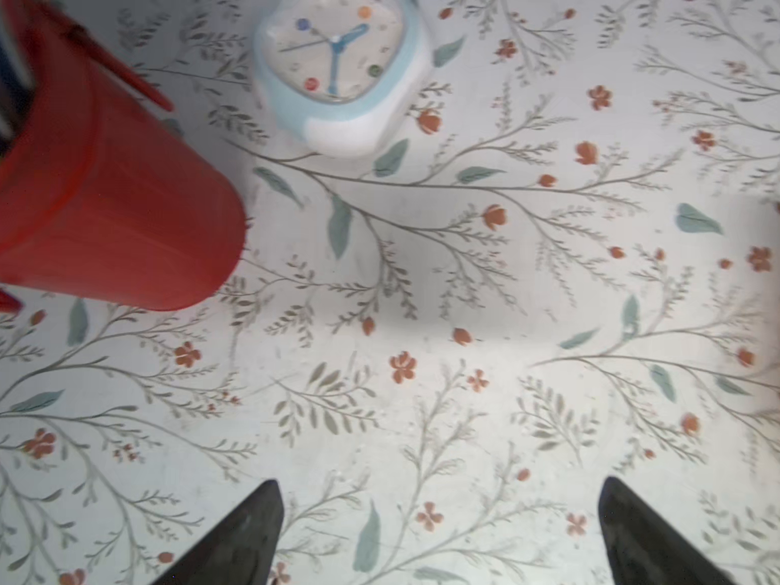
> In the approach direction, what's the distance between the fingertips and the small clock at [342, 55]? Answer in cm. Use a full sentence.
In the pointing direction, the distance still to close between the jaws and the small clock at [342, 55] is 17.6 cm.
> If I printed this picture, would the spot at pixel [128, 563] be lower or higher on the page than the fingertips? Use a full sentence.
The spot at pixel [128, 563] is lower in the picture.
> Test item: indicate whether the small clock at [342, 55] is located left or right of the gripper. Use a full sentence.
For alignment with the small clock at [342, 55], the direction of travel is left.
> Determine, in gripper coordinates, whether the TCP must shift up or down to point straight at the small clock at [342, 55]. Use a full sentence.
In the gripper frame, pointing straight at the small clock at [342, 55] requires the gripper to move up.
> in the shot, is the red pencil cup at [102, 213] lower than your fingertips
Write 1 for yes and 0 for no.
0.
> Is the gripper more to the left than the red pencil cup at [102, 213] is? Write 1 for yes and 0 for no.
0
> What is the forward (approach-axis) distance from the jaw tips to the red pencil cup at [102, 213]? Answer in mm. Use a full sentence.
The axial distance from the jaws to the red pencil cup at [102, 213] is 68 mm.
